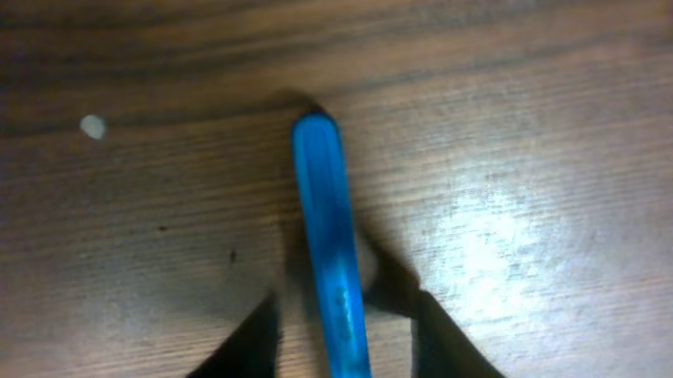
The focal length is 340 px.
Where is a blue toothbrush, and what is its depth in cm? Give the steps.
Position in the image: (319, 155)
Opposite edges: (309, 248), (354, 242)
Size in pixels = sqrt((354 - 309)^2 + (248 - 242)^2) = 45 px
Physical size: about 1.1 cm
Distance = focal length * physical size / size in pixels = 340 * 1.1 / 45 = 8.3 cm
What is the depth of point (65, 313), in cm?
9.3
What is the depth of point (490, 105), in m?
0.079
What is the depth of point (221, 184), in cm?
8.2
